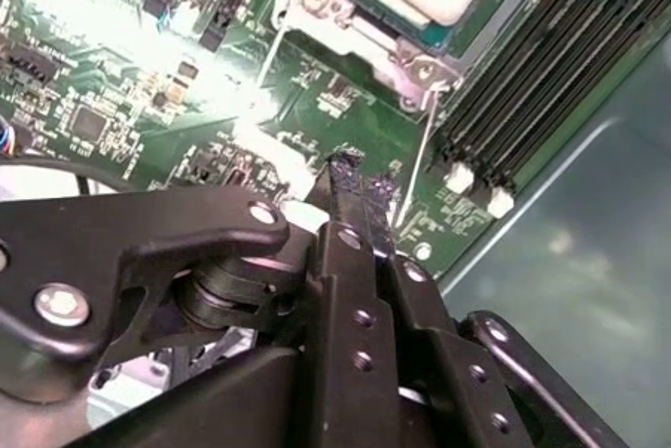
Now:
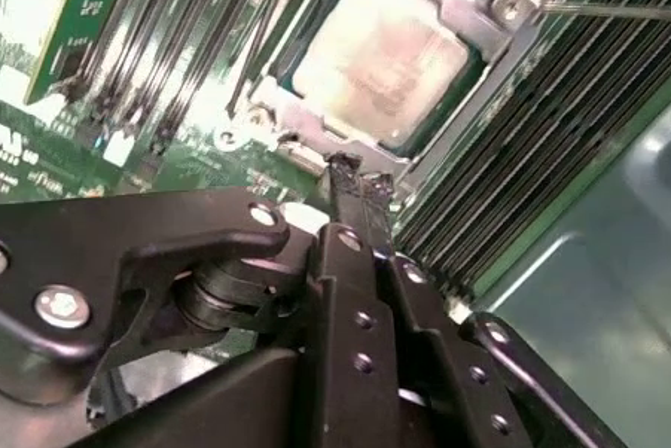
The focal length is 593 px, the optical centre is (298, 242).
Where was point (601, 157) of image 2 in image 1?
[642, 42]
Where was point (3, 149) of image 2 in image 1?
[66, 29]
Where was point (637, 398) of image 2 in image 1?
out of view
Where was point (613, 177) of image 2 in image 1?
[654, 63]
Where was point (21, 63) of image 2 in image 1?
out of view
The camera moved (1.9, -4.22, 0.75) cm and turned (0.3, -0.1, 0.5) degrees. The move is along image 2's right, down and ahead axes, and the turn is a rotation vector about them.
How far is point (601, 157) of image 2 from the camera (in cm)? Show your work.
Same point in image 1: (642, 42)
Lens distortion: small
With the camera's turn undone = (642, 42) rotated by (-0.3, 0.1, -0.5) degrees = (641, 42)
Shift in y = 42 - 157 = -115 px
Pixels from centre = 42 - 242 = -200 px
Depth = (focal length × move down - pixels from centre × move ahead) / shift = (593 × (-4.22) - (-200) × 0.75) / (-115) = (-2502.46 - (-150)) / (-115) = -2352.46 / (-115) = 20.5 cm
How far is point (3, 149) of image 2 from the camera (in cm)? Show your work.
Same point in image 1: (66, 29)
Lens distortion: small
With the camera's turn undone = (66, 29) rotated by (-0.3, 0.1, -0.5) degrees = (66, 35)
Shift in y = 35 - 149 = -114 px
Pixels from centre = 35 - 242 = -207 px
Depth = (focal length × move down - pixels from centre × move ahead) / shift = (593 × (-4.22) - (-207) × 0.75) / (-114) = (-2502.46 - (-155.25)) / (-114) = -2347.21 / (-114) = 20.6 cm
